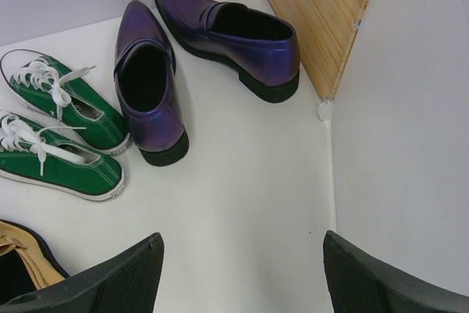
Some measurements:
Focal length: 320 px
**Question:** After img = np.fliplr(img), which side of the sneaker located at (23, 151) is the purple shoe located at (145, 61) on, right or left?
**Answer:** Left

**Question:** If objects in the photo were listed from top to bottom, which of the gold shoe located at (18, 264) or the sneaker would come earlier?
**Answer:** The sneaker

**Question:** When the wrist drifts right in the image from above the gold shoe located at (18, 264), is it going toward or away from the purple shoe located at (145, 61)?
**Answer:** Toward

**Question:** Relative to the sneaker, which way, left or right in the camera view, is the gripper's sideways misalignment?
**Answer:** Right

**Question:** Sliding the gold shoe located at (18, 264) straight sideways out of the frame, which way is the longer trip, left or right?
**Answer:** Right

